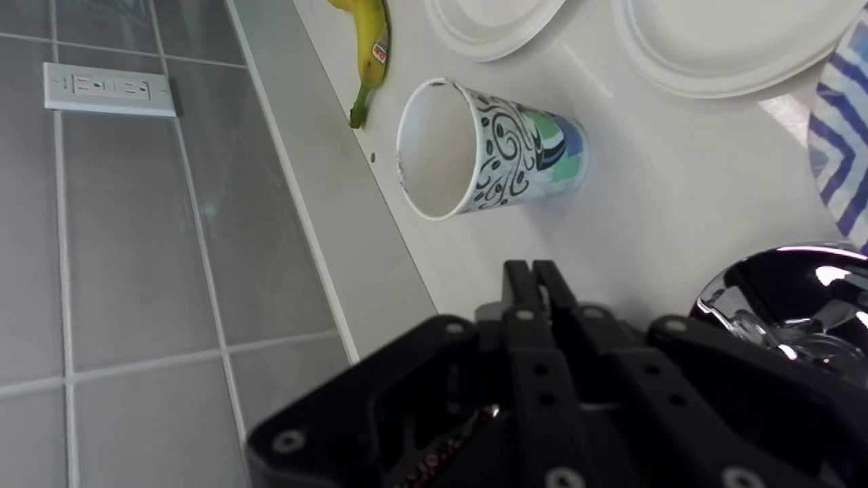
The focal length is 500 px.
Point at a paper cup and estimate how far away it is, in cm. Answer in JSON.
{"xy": [492, 153], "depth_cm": 28.2}
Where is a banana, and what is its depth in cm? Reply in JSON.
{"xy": [369, 31], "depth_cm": 53.9}
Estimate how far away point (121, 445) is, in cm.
34.2
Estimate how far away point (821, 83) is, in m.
0.210
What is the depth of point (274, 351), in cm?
42.8
